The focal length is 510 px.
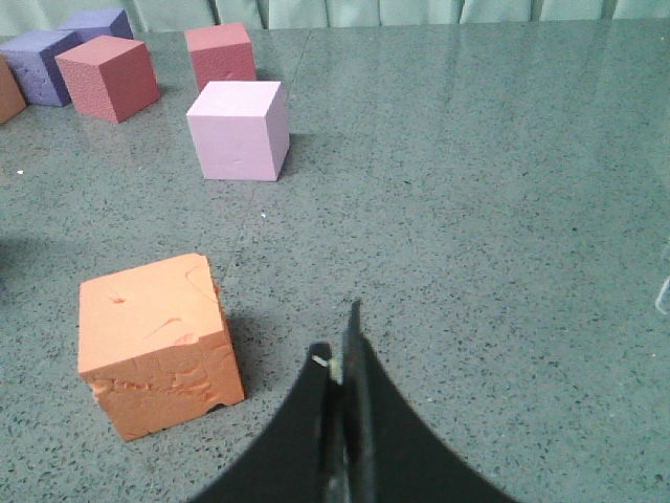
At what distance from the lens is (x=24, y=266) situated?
0.367m

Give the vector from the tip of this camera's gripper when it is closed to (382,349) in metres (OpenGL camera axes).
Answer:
(0.026, -0.031, -0.179)

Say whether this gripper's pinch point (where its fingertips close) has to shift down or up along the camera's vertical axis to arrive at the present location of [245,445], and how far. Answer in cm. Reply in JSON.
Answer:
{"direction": "down", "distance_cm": 7.0}

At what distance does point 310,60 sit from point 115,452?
0.486 m

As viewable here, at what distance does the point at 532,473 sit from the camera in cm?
23.9

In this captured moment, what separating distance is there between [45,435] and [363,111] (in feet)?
1.242

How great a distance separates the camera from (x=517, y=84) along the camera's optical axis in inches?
21.12

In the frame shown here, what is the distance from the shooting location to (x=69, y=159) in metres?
0.472

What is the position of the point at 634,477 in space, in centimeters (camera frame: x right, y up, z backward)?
(13.7, -10.8, -23.5)

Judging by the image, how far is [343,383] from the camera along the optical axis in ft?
0.316

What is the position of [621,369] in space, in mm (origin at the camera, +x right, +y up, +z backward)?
(154, -69, -277)

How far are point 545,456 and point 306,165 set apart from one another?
288 mm

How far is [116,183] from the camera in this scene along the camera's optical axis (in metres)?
0.439

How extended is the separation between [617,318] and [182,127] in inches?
15.92

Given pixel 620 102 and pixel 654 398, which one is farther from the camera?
pixel 620 102

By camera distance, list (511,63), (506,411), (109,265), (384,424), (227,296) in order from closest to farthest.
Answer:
(384,424)
(506,411)
(227,296)
(109,265)
(511,63)

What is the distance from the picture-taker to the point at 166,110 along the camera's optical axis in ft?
1.753

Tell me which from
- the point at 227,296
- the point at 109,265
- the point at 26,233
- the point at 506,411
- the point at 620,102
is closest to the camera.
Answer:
the point at 506,411

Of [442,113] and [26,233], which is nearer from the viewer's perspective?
[26,233]

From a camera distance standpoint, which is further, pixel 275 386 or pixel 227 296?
pixel 227 296

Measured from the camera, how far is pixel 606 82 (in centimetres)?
52.7

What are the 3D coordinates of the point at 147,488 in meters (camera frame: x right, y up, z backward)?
(-0.087, -0.117, -0.244)

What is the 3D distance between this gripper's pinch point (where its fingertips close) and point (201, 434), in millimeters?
175

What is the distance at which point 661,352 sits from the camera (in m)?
0.284

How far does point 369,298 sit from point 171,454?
5.57 inches

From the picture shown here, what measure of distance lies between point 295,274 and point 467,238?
0.123 meters

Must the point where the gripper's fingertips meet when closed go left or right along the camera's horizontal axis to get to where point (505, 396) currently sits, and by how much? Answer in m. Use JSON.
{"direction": "right", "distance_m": 0.087}
